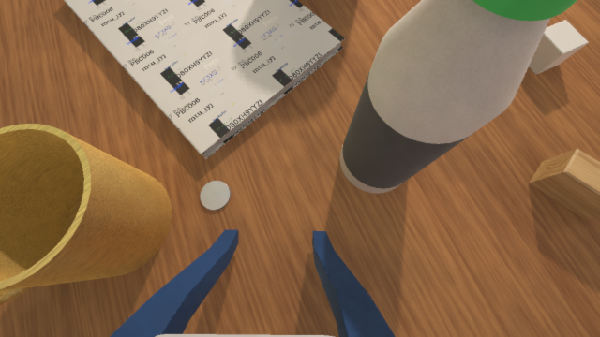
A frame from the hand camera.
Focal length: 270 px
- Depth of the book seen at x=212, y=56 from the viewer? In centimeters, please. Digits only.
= 21.6
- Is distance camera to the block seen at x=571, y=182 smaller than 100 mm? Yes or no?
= No
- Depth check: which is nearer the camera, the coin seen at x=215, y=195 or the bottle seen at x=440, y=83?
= bottle
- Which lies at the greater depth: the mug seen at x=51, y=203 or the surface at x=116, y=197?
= mug seen at x=51, y=203
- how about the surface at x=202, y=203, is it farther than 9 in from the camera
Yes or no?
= No
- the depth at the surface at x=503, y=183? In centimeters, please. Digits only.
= 19.3
